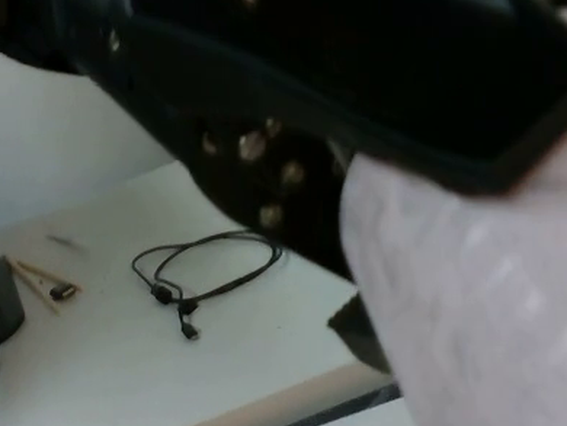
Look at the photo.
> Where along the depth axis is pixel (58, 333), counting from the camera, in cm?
80.9
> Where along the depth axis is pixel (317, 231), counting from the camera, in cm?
19.5
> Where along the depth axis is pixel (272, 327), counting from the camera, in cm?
70.4
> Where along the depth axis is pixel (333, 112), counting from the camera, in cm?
13.4
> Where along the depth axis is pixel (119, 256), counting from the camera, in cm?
90.9
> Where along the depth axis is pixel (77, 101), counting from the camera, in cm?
105.9
